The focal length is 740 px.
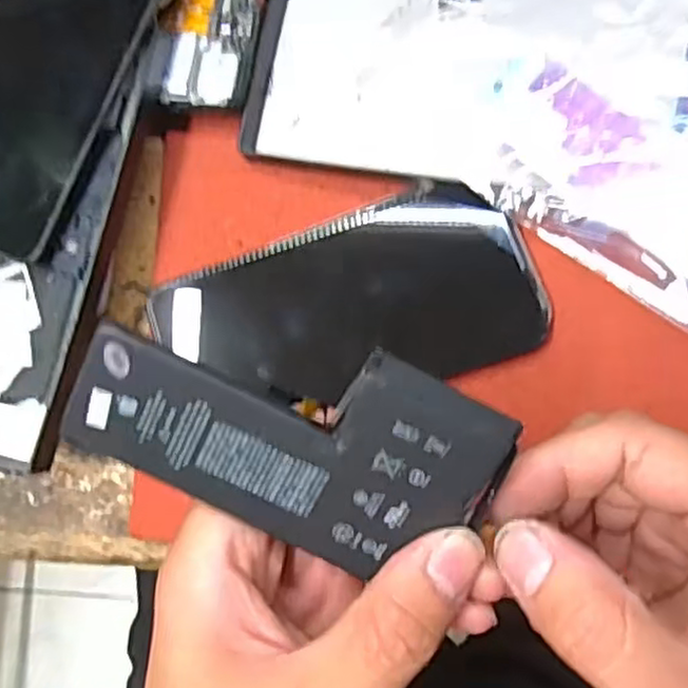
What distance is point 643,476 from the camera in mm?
196

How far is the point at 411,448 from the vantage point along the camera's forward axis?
19.3cm

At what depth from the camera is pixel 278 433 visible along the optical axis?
197 mm

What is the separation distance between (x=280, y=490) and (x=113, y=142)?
0.584 feet

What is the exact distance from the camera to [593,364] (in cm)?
30.2

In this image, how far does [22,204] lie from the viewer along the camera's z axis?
0.30 meters

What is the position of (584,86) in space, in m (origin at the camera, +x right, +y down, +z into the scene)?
(0.089, -0.096, 0.277)

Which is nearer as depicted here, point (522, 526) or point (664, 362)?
point (522, 526)

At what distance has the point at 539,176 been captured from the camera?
28.3cm

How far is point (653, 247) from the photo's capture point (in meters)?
0.27

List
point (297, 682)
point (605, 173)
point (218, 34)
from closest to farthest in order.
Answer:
point (297, 682), point (605, 173), point (218, 34)

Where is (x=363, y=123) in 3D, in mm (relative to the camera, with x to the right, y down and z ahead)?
(8, -93, 314)

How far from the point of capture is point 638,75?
273 mm

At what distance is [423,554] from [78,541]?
0.615 ft

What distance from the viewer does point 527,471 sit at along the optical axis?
205 mm

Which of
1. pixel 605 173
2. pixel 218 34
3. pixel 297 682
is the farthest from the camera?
pixel 218 34

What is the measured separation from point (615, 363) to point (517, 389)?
41 millimetres

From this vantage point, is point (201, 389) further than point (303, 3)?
No

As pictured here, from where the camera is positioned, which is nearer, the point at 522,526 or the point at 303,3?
the point at 522,526

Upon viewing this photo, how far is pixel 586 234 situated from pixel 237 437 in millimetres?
156

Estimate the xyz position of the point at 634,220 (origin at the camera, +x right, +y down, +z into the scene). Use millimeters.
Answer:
(107, -45, 273)

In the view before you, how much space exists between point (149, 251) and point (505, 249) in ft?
0.51

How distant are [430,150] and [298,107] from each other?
65 mm
